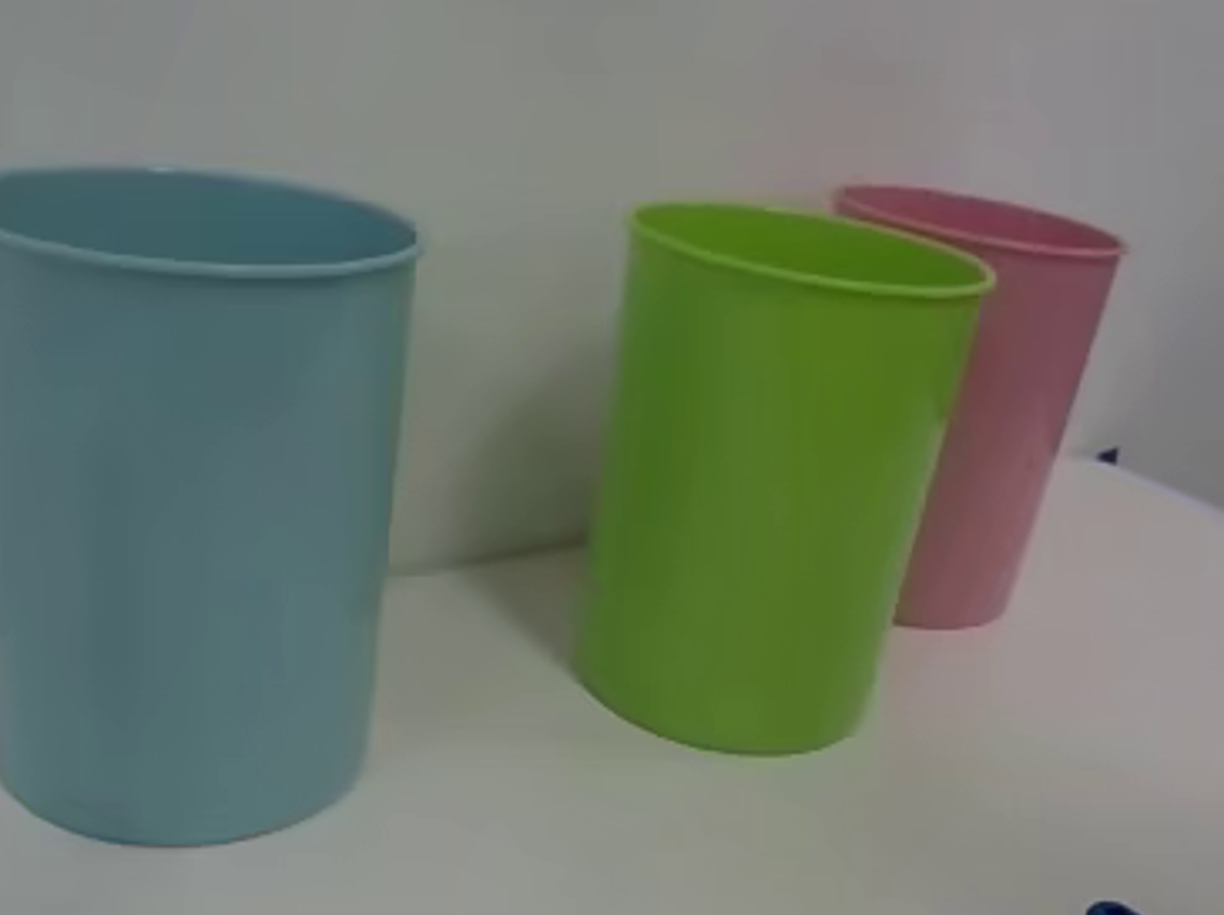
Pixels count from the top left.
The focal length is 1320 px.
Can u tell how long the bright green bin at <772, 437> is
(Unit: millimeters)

Best guess, 261 mm.

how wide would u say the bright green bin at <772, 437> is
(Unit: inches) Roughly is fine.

roughly 6 in

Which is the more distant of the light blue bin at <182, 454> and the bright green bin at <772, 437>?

That's the bright green bin.

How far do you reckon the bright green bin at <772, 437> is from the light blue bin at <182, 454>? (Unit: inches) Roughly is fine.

Close to 9 in.

